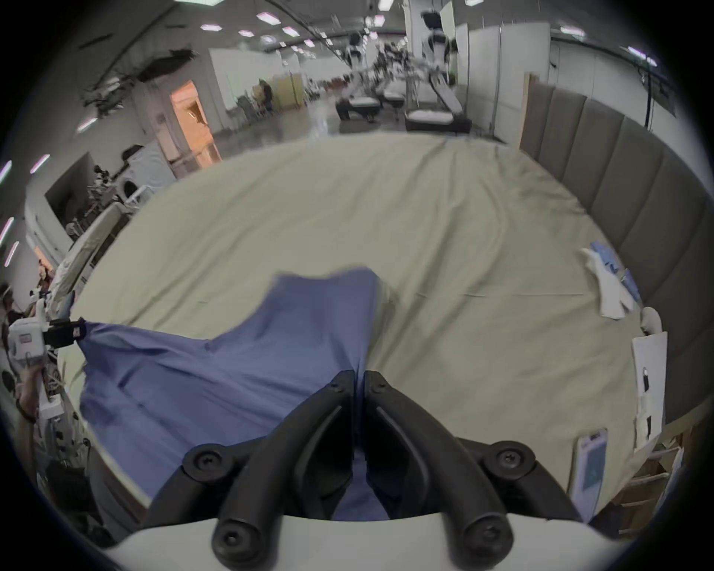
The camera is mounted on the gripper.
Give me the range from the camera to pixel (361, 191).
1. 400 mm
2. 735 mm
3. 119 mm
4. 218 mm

1. 400 mm

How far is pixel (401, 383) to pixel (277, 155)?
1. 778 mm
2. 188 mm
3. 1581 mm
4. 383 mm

1. 778 mm

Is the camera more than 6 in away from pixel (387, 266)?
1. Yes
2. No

1. Yes

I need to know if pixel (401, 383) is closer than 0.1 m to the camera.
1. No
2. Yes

1. No

